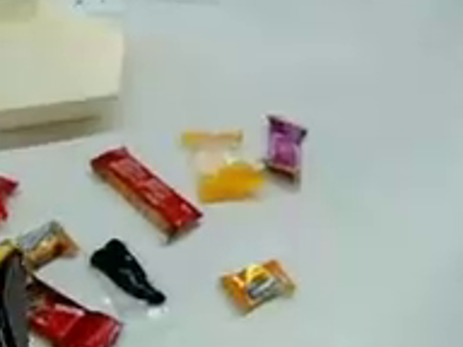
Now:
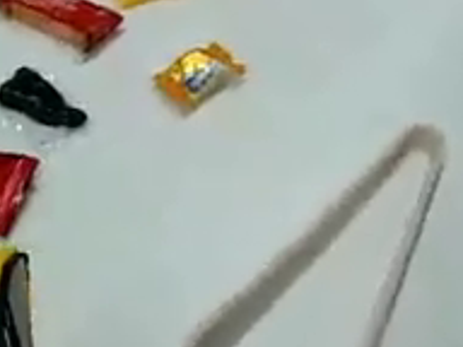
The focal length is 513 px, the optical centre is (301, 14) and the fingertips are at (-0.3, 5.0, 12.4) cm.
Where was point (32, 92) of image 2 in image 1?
[123, 265]
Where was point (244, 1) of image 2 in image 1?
[304, 218]
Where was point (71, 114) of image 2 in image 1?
[153, 294]
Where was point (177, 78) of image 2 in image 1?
[241, 284]
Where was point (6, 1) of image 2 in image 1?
[102, 166]
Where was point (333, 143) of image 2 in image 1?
out of view
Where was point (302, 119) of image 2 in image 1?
[330, 337]
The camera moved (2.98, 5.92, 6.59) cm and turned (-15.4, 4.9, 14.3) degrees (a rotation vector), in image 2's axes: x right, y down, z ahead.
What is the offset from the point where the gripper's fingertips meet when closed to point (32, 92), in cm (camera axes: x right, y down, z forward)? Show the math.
Same point in image 1: (123, 265)
Lens distortion: too large to triangulate
Estimated depth: about 21.1 cm
Right of the camera: about -12.4 cm
Down from the camera: about 3.6 cm
Offset = (right, down, depth) - fingertips = (-12.4, 3.6, 21.1) - (-0.3, 5.0, 12.4) = (-12.1, -1.4, 8.7) cm
Between the fingers? no
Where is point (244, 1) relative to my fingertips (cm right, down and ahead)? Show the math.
Same point in image 1: (304, 218)
Lens distortion: too large to triangulate
Estimated depth: about 31.5 cm
Right of the camera = (x - centre x) * depth / focal length = (244 - 301) * 31.5 / 513 = -3.5 cm
Down from the camera = (y - centre y) * depth / focal length = (1 - 14) * 31.5 / 513 = -0.8 cm
Offset = (right, down, depth) - fingertips = (-3.5, -0.8, 31.5) - (-0.3, 5.0, 12.4) = (-3.2, -5.8, 19.1) cm
Between the fingers? no
